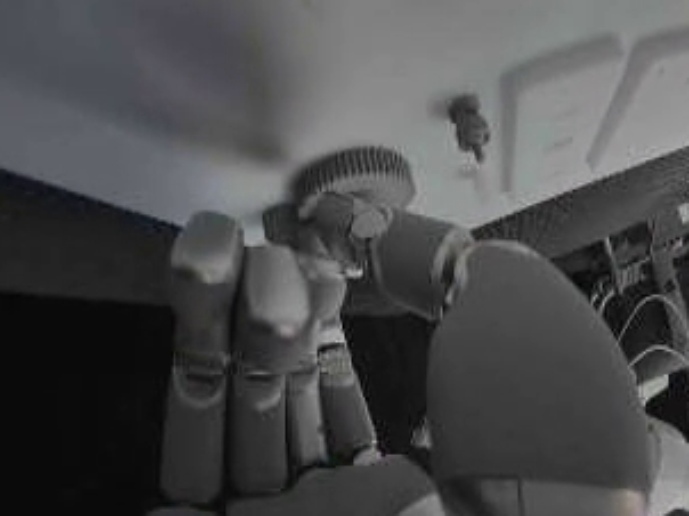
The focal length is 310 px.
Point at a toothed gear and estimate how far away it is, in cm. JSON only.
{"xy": [379, 174], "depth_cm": 12.9}
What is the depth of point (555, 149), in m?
0.154
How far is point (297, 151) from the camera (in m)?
0.119
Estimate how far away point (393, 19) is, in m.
0.075
